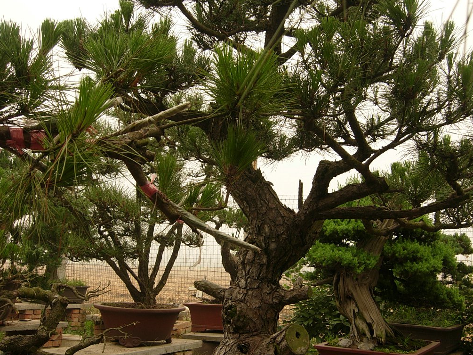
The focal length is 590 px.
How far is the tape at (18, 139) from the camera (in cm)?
127.0
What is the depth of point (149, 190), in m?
1.362
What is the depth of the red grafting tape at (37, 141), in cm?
127.0
